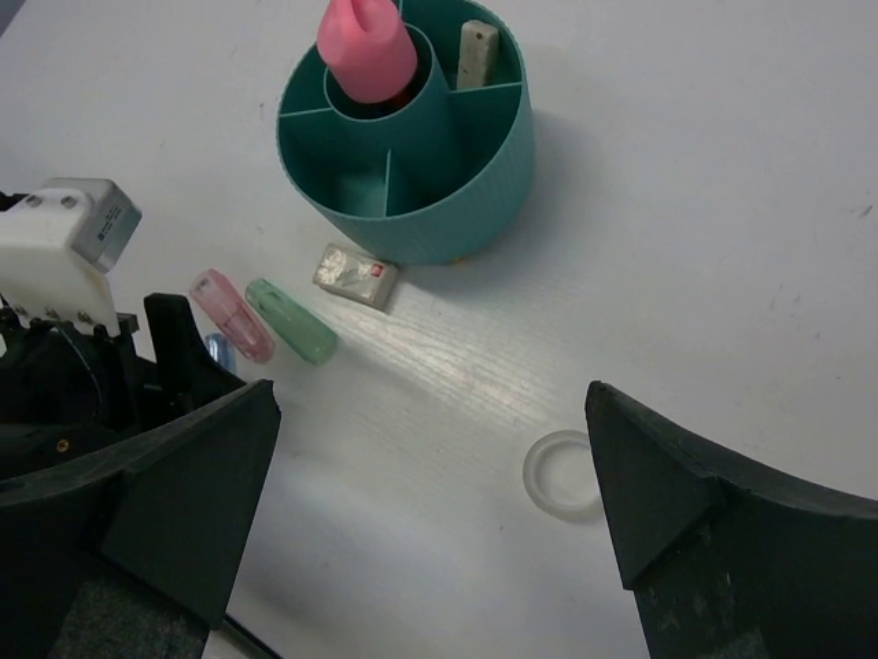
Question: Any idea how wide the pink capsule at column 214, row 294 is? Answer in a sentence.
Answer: A gripper closing on the pink capsule at column 214, row 294 needs an opening of about 2.6 centimeters.

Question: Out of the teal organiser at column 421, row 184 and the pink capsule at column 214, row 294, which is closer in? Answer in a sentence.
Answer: Comparing how far the teal organiser at column 421, row 184 and the pink capsule at column 214, row 294 are from the camera, the nearer is the teal organiser.

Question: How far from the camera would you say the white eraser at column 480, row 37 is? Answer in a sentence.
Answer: From where the picture was taken, the white eraser at column 480, row 37 is about 30.2 centimeters away.

